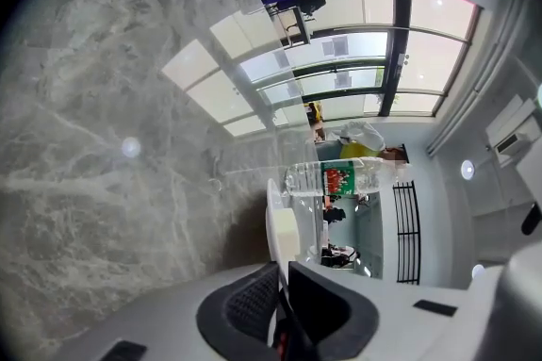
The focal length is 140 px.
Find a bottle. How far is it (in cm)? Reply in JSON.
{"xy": [357, 174], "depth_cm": 22.8}
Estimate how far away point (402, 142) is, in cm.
393.5
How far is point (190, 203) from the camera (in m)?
0.09
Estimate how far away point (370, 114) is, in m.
3.54
